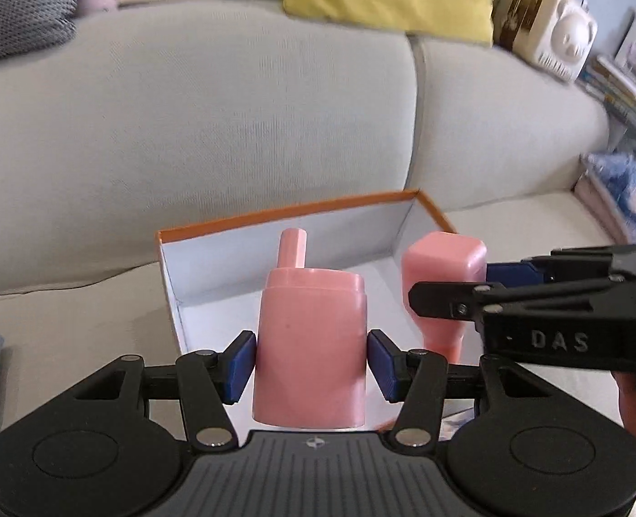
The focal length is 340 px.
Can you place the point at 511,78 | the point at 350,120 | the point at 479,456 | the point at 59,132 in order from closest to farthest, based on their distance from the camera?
the point at 479,456, the point at 59,132, the point at 350,120, the point at 511,78

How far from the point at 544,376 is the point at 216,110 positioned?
0.543 metres

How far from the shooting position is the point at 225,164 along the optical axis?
36.8 centimetres

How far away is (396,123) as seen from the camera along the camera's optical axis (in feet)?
1.464

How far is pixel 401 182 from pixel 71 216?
456 millimetres

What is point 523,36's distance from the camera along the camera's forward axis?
0.493 meters

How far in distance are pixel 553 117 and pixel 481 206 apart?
1.061 ft

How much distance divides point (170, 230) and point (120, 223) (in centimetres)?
11.6

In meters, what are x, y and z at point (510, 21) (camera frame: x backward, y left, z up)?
(-0.489, -0.401, 0.490)

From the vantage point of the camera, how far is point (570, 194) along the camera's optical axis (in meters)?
0.735

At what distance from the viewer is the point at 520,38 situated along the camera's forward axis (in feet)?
1.643

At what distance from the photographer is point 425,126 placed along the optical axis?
0.474 m

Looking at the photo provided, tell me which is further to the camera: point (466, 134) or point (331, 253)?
point (466, 134)

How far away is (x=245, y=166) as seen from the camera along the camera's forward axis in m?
0.380

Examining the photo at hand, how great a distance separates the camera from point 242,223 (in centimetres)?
30.2

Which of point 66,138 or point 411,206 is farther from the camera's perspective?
point 411,206

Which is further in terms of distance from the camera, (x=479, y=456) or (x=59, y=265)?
(x=59, y=265)

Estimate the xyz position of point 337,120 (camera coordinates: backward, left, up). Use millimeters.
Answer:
(-405, -25, 175)

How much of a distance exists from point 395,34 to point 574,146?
0.637m

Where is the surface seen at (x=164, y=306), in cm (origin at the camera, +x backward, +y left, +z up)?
(-35.9, 17.7, -5.5)

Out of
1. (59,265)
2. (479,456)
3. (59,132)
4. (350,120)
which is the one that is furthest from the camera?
(350,120)

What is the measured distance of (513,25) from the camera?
492mm

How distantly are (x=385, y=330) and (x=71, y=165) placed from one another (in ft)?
1.317
